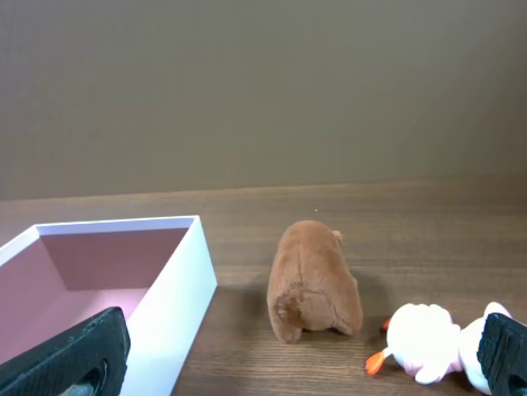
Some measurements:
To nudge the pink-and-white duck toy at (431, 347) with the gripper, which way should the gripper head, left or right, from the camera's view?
Right.

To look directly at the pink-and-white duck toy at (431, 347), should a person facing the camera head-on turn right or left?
Left.

